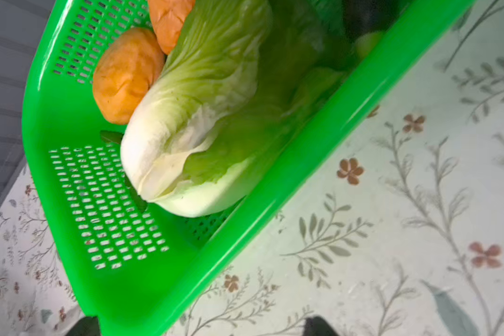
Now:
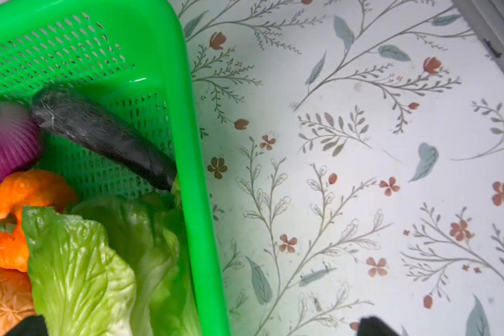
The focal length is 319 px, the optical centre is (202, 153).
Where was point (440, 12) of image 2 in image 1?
out of view
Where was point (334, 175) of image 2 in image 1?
out of view
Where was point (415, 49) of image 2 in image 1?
out of view
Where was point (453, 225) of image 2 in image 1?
out of view
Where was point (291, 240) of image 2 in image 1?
[490, 249]
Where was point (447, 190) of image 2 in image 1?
out of view
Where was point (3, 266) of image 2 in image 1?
hidden
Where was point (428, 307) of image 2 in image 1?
out of view
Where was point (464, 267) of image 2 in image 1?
out of view
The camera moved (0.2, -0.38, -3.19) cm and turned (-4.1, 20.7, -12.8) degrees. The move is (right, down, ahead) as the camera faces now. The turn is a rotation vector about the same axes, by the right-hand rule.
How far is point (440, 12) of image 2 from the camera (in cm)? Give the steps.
Match in image 1: out of view, so can't triangulate
Depth by eye ≈ 23.5 cm
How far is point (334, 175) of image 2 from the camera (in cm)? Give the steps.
Match in image 1: out of view, so can't triangulate
Depth by eye ≈ 24.2 cm
